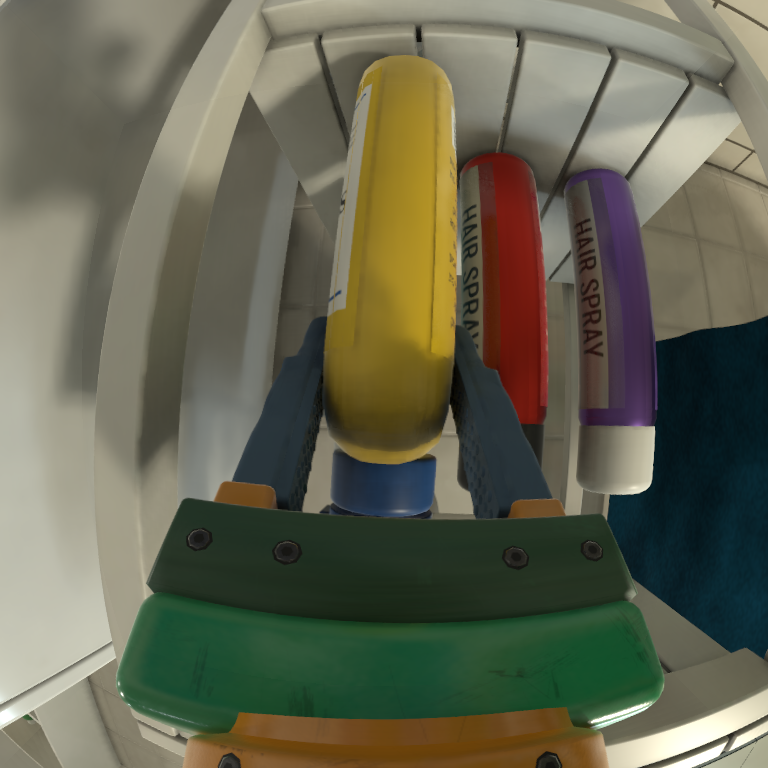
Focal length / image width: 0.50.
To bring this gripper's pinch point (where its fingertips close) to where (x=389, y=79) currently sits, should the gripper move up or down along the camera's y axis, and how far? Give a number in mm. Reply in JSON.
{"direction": "up", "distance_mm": 97}

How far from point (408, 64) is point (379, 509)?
0.168m

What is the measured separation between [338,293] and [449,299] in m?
0.035

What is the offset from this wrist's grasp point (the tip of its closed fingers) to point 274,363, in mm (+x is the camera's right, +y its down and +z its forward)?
(-189, -15, 472)

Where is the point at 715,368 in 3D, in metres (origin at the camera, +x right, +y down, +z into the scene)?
(0.388, -0.018, 0.333)

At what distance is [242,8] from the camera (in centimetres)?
11.4

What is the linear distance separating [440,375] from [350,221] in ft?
0.185

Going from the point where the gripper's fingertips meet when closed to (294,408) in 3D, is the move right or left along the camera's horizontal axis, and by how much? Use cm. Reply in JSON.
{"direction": "left", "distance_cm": 2.7}

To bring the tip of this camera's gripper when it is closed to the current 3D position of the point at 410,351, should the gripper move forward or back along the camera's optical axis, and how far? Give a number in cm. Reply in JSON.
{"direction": "back", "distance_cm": 6.1}

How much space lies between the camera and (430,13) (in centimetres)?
11.9

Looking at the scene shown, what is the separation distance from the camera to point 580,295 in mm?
216

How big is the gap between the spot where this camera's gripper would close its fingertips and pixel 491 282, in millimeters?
75

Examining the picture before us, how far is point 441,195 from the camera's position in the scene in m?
0.116

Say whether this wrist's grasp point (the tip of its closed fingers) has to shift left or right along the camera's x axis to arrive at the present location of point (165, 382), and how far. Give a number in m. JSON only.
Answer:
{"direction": "left", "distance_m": 0.070}

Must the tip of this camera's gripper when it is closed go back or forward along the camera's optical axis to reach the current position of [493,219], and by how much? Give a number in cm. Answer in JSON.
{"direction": "forward", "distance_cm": 3.7}

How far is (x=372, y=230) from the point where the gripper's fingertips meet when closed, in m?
0.063

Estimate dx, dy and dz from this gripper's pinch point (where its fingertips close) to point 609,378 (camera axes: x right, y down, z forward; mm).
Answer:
(125, 17, 26)

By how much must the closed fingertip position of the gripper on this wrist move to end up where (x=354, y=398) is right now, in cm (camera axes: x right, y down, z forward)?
(-1.1, 2.4, -6.0)

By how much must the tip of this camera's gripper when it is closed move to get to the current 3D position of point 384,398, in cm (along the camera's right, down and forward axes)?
(-0.2, 2.4, -6.2)

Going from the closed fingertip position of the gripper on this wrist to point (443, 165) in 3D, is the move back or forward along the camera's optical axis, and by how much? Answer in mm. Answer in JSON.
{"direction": "back", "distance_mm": 49}
